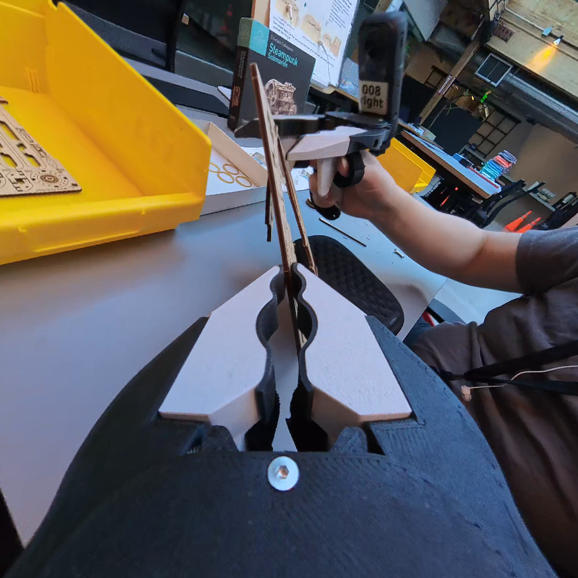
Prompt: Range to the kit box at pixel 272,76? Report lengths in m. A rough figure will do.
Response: approx. 0.54 meters

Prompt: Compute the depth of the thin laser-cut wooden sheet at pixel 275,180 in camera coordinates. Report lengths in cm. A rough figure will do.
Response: approx. 13 centimeters

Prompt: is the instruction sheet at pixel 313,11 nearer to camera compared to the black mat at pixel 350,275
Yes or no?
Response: no

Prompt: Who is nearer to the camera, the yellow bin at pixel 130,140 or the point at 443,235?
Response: the yellow bin at pixel 130,140

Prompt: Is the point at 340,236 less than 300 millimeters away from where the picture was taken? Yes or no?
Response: no

